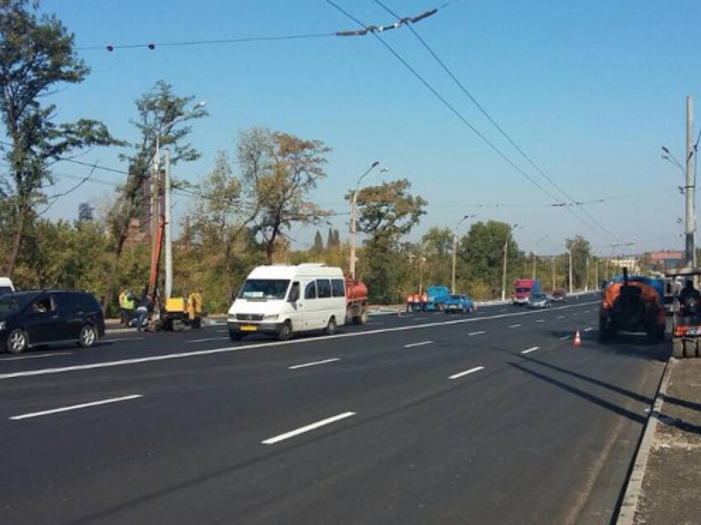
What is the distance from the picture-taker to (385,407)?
13.3m

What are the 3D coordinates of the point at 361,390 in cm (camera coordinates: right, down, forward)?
(19, 224, 1535)

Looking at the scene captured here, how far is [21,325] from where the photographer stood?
22.5 metres

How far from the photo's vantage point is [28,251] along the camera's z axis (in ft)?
138

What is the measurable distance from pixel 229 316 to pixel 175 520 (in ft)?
68.9

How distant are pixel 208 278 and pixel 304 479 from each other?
157 feet

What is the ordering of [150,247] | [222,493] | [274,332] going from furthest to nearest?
[150,247], [274,332], [222,493]

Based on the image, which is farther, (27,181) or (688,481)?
(27,181)

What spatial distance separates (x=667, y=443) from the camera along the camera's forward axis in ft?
32.8

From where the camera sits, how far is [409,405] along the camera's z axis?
13.5 meters

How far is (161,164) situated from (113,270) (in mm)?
6074

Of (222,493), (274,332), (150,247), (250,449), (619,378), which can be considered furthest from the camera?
(150,247)

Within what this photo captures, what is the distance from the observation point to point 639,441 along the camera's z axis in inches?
423

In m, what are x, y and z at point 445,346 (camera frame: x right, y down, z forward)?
(2.91, 2.57, 26.61)

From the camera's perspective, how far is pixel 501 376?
59.5 ft

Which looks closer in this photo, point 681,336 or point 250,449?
point 250,449

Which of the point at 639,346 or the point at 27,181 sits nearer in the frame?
the point at 639,346

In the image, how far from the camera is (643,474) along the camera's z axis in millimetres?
8365

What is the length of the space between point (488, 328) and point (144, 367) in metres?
22.4

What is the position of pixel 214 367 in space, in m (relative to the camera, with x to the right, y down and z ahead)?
(-2.94, 2.28, 19.10)

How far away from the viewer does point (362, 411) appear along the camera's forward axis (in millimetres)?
12827

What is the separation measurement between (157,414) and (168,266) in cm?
2489

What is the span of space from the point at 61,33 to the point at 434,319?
77.8ft
